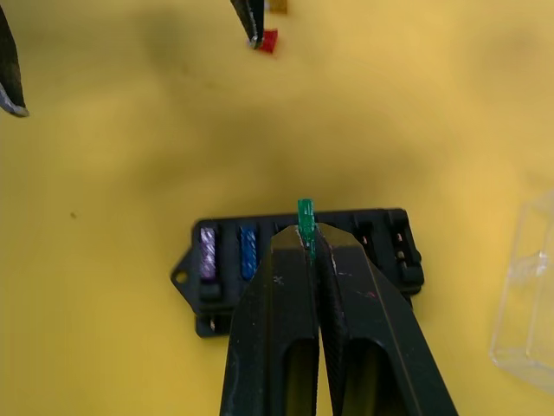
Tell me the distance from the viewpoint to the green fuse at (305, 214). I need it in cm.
9.4 centimeters.

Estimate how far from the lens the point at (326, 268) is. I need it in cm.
7.2 centimeters.

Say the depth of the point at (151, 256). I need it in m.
0.144 meters.

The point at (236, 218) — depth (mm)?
134 millimeters.

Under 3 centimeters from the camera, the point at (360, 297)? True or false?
False.

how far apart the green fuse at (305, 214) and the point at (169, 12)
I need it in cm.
18.5 centimeters.

